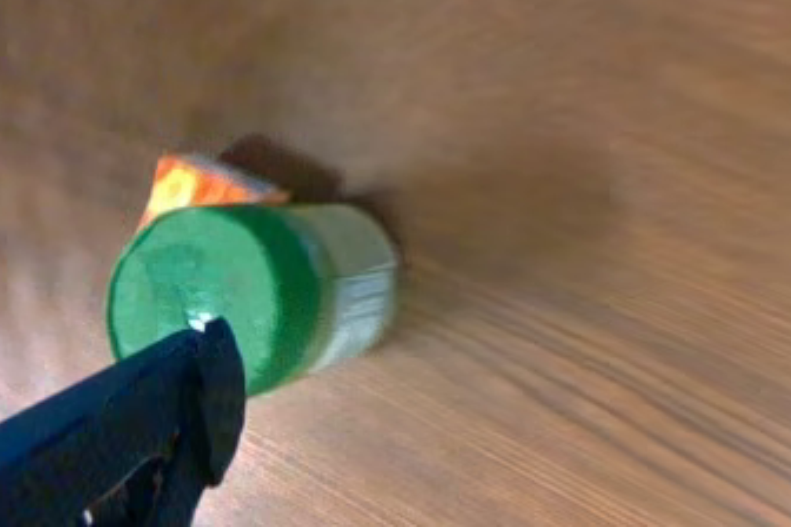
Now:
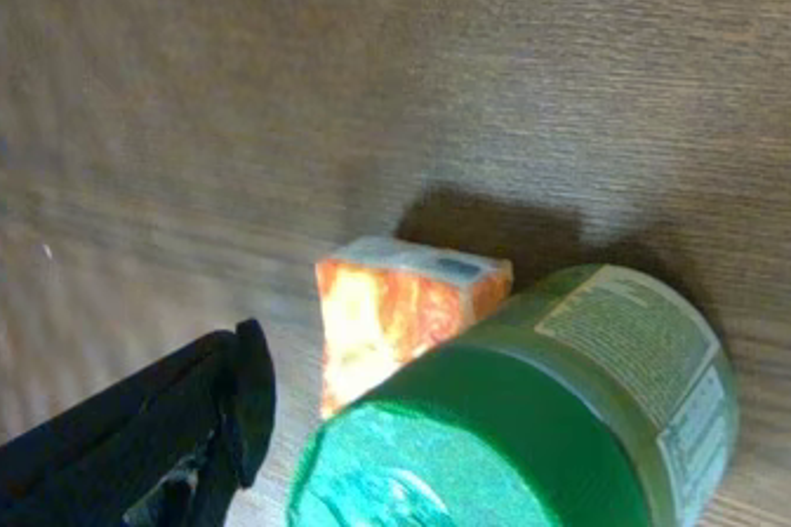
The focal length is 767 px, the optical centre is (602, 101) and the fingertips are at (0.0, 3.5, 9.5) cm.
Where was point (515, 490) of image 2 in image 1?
[257, 263]
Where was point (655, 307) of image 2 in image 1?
[365, 229]
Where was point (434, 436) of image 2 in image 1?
[219, 229]
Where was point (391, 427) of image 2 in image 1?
[196, 221]
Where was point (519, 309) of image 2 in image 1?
[286, 206]
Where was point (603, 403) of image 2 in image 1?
[314, 248]
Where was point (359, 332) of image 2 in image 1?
[174, 204]
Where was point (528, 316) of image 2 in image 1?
[291, 207]
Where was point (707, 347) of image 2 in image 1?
[387, 260]
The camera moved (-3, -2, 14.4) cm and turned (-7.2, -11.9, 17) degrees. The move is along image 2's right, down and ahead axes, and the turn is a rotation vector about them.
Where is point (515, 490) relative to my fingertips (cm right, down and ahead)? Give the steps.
In image 1: (257, 263)
Lens distortion: small
Corrected for the turn = (257, 263) rotated by (7.2, 11.9, -17) degrees = (481, 222)
Disparity in y = 222 - 490 = -268 px
Pixels from centre = 222 - 101 = 121 px
Depth = (focal length * move down - pixels from centre * move ahead) / disparity = (767 * (-2) - 121 * 14.4) / (-268) = (-1534 - 1742.4) / (-268) = -3276.4 / (-268) = 12.2 cm
Right of the camera = (x - centre x) * depth / focal length = (515 - 602) * 12.2 / 767 = -1.4 cm
Down from the camera = (y - centre y) * depth / focal length = (490 - 101) * 12.2 / 767 = 6.2 cm
Offset = (right, down, depth) - fingertips = (-1.4, 6.2, 12.2) - (0.0, 3.5, 9.5) = (-1.4, 2.7, 2.7) cm
If I closed now, would that point be between the fingertips? no
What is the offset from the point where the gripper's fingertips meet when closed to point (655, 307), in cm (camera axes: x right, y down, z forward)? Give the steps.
In image 1: (365, 229)
Lens distortion: small
Corrected for the turn = (365, 229) rotated by (7.2, 11.9, -17) degrees = (563, 167)
Disparity in y = 167 - 307 = -140 px
Pixels from centre = 167 - 101 = 66 px
Depth = (focal length * move down - pixels from centre * move ahead) / disparity = (767 * (-2) - 66 * 14.4) / (-140) = (-1534 - 950.4) / (-140) = -2484.4 / (-140) = 17.7 cm
Right of the camera = (x - centre x) * depth / focal length = (655 - 602) * 17.7 / 767 = 1.2 cm
Down from the camera = (y - centre y) * depth / focal length = (307 - 101) * 17.7 / 767 = 4.8 cm
Offset = (right, down, depth) - fingertips = (1.2, 4.8, 17.7) - (0.0, 3.5, 9.5) = (1.2, 1.3, 8.2) cm
If I closed now, would that point be between the fingertips? no
